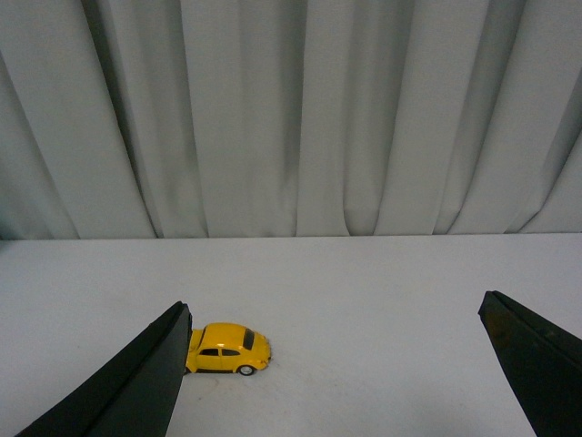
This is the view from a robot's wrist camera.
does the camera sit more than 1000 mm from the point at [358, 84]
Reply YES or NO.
NO
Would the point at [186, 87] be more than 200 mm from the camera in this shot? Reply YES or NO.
YES
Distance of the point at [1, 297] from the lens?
It's roughly 488 mm from the lens.
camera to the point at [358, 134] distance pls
It's roughly 493 mm from the lens.
